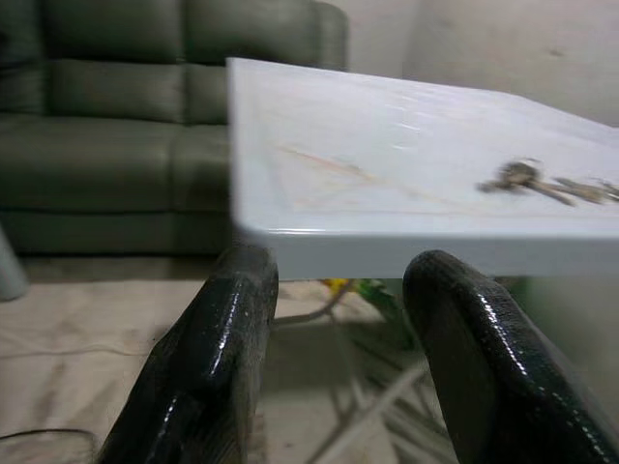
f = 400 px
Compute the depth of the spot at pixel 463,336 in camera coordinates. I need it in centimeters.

7.0 centimeters

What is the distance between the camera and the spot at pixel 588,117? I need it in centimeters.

96.2 centimeters

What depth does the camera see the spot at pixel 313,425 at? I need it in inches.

36.2 inches

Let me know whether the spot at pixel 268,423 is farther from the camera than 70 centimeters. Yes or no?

yes

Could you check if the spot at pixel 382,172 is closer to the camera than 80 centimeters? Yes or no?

yes

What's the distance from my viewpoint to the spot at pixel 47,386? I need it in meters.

0.923 meters

